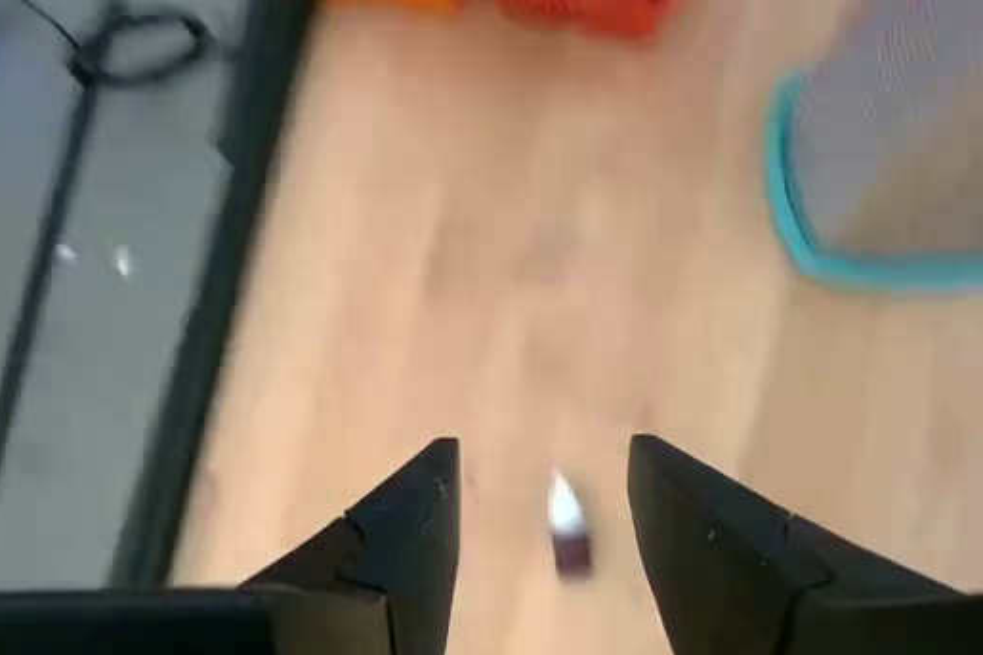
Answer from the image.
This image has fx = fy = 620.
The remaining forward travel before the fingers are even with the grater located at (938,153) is 11.2 cm.
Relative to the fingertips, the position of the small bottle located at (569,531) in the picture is lower.
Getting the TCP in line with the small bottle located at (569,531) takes 3.2 cm right and 13.6 cm down.
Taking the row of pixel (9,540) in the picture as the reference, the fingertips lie above it.
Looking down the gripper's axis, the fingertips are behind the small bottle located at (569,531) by 16.4 cm.
